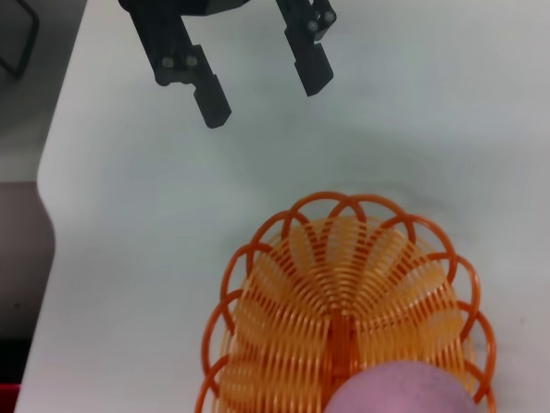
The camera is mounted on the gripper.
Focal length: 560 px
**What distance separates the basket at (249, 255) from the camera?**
27.2 cm

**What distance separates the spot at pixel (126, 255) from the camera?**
31.8 cm

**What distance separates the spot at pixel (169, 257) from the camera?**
31.7 cm

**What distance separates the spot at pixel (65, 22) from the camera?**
69.5 cm

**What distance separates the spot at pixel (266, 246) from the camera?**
27.7 cm

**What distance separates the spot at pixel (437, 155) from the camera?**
34.9 cm

